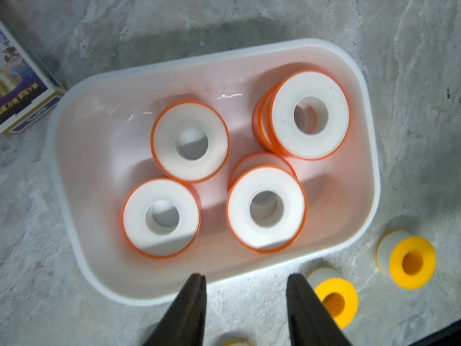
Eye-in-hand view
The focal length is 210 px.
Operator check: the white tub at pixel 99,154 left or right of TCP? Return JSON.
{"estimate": "left"}

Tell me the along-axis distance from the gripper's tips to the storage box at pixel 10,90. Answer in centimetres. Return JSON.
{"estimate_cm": 12.8}

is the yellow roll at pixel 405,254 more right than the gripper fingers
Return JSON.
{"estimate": true}

